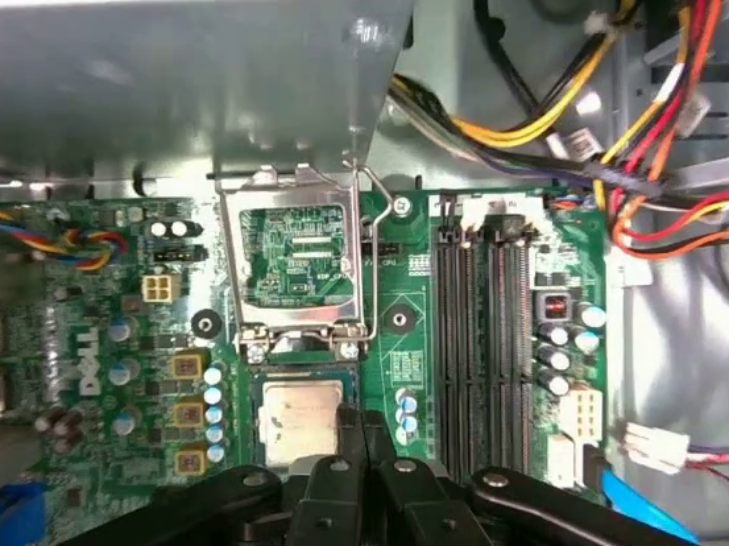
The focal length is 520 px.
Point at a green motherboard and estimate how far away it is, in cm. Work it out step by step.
Location: (489, 298)
Edge pixels: (6, 378), (604, 361)
Apparent span = sqrt((604 - 6)^2 + (378 - 361)^2) = 598 px
Physical span ≈ 23.5 cm
Depth = focal length * physical span / apparent span = 520 * 23.5 / 598 = 20.4 cm
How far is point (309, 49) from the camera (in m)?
0.077
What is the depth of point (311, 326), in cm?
19.5
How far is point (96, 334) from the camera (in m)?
0.202
